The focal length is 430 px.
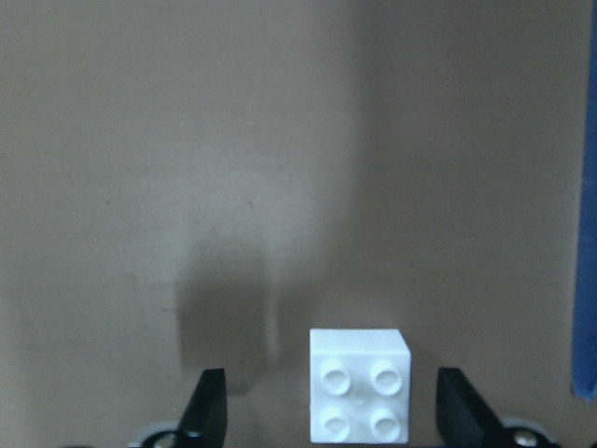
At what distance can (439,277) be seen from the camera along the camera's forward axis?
0.492 feet

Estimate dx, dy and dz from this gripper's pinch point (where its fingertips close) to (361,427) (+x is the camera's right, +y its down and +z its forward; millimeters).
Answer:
(7, 8, -20)

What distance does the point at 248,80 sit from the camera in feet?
0.456

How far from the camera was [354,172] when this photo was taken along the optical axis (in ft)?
0.472

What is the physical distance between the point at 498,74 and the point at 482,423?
0.341 ft

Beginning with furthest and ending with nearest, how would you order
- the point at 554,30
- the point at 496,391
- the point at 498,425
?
the point at 496,391
the point at 554,30
the point at 498,425

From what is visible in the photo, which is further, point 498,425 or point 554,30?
point 554,30

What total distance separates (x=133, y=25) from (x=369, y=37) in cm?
7.5

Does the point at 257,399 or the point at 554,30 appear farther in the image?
the point at 257,399

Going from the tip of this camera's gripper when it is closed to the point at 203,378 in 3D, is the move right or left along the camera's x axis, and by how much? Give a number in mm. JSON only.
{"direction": "left", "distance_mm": 44}

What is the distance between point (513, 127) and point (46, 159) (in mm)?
155

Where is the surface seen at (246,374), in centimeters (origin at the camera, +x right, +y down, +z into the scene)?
(-2.0, 5.4, 15.8)

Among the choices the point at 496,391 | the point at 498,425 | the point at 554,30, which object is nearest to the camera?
the point at 498,425

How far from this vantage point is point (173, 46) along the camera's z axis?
0.451 ft

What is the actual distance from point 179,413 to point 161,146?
9.7 centimetres

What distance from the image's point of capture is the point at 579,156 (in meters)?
0.142

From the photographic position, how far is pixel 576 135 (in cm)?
14.1

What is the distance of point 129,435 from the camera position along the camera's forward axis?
16.2cm

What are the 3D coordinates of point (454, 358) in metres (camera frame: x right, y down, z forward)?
(0.055, 0.048, 0.156)

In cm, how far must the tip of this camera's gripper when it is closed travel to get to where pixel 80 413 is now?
9.6

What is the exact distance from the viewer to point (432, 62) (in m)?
0.137

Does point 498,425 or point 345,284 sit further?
point 345,284

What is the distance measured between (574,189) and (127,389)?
0.563 feet

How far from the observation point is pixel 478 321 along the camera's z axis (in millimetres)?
153

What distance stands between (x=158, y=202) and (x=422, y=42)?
10.0cm

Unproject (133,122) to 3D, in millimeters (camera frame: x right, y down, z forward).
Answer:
(-55, -34, 142)
